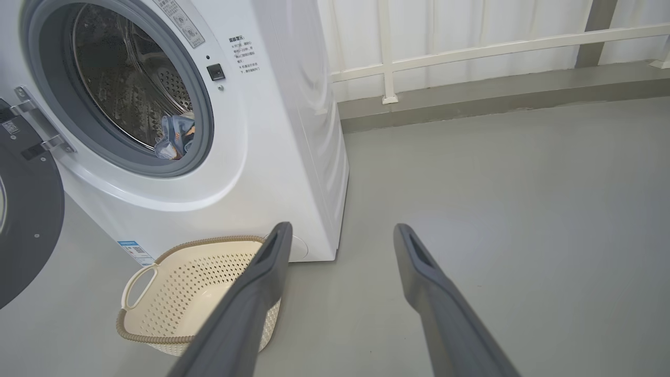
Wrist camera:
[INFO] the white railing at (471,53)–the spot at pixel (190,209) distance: 108 centimeters
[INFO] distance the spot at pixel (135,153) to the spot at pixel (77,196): 18 centimeters
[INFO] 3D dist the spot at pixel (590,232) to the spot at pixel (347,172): 58 centimeters
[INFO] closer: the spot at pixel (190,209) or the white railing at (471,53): the spot at pixel (190,209)
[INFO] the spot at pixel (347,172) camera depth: 80 centimeters
